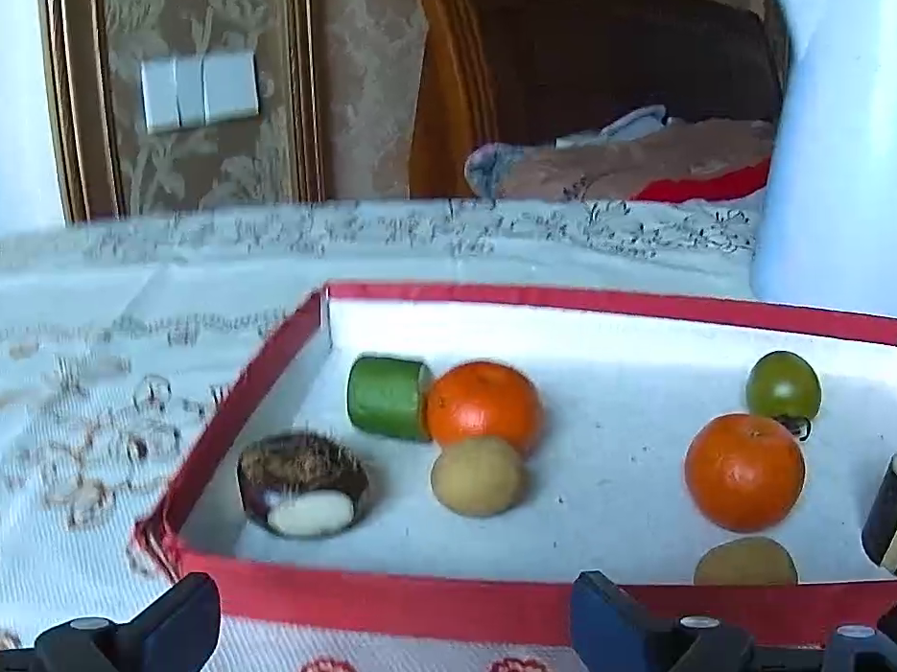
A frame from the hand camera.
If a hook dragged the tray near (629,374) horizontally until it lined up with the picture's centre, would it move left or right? Left
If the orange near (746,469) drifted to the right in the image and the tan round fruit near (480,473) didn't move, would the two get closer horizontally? No
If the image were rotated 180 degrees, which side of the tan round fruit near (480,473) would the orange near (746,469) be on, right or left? Left
